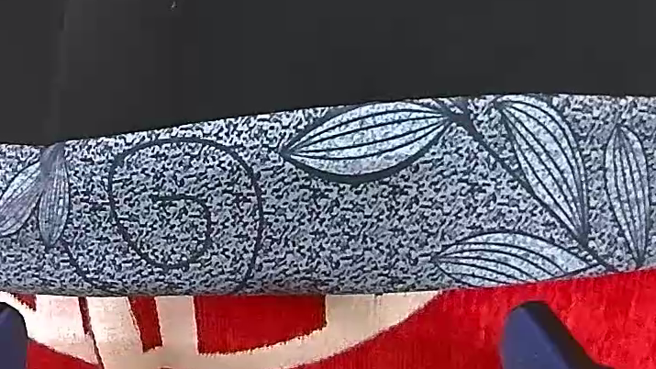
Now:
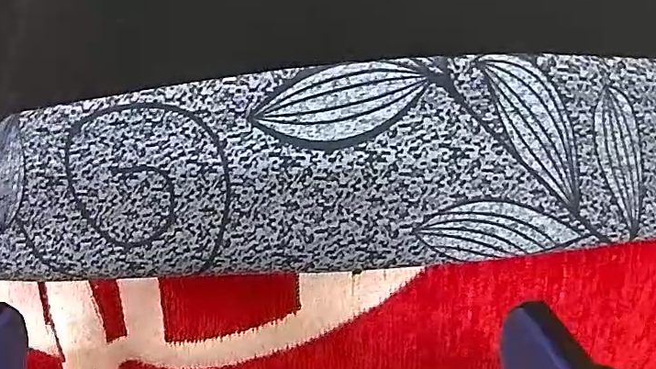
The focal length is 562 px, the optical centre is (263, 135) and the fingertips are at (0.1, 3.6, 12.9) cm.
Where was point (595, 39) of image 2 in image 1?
[611, 80]
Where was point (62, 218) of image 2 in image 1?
[105, 241]
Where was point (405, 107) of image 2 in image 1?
[426, 145]
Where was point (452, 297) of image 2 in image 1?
[467, 319]
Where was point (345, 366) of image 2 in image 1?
out of view
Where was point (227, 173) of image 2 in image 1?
[260, 203]
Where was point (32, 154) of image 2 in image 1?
[76, 182]
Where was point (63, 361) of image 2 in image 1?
out of view
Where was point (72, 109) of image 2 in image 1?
[115, 142]
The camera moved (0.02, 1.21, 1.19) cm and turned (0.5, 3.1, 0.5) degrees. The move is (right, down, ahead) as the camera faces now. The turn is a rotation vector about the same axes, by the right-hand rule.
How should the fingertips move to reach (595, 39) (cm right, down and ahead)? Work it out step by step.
Same point in image 1: (611, 80)
Lens distortion: too large to triangulate
Depth ≈ 15.0 cm
Right of the camera ≈ 10.3 cm
Down from the camera ≈ -3.0 cm
From the fingertips = (right, down, depth) − fingertips = (10.3, -3.0, 15.0) − (0.1, 3.6, 12.9) = (10.2, -6.6, 2.1) cm
Between the fingers? no
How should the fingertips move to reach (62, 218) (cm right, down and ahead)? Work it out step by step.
Same point in image 1: (105, 241)
Lens distortion: small
With the camera's turn undone = (105, 241) rotated by (-0.5, -3.1, -0.5) degrees = (72, 249)
Parallax in y = 249 − 218 = 31 px
Pixels from centre = 249 − 135 = 114 px
Depth = (focal length × move down − pixels from centre × move ahead) / parallax = (562 × 1.21 − 114 × 1.19) / 31 = (680.02 − 135.66) / 31 = 544.36 / 31 = 17.6 cm
Right of the camera ≈ -6.6 cm
Down from the camera ≈ 2.7 cm
From the fingertips = (right, down, depth) − fingertips = (-6.6, 2.7, 17.6) − (0.1, 3.6, 12.9) = (-6.7, -0.9, 4.7) cm
Between the fingers? no
